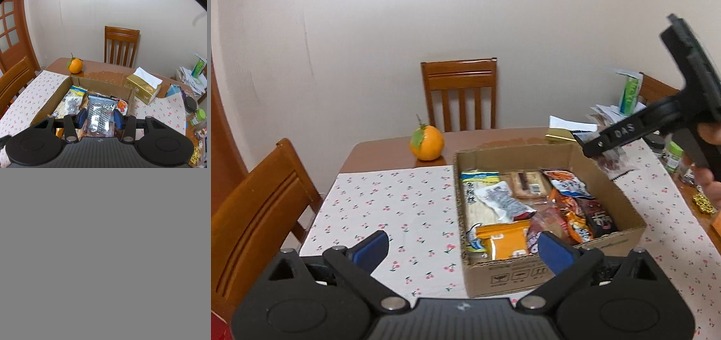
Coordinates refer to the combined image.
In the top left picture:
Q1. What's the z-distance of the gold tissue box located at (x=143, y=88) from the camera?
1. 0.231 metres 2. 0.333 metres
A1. 2

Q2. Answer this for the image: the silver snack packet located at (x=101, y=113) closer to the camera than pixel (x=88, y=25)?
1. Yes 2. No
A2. 1

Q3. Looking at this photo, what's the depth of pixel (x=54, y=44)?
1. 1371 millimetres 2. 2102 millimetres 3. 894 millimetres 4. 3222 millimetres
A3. 1

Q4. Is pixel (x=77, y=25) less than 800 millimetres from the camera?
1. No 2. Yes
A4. 1

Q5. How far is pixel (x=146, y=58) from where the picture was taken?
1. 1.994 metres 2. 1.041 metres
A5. 2

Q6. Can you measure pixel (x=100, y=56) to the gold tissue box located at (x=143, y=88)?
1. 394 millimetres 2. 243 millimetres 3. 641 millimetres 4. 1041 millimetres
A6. 4

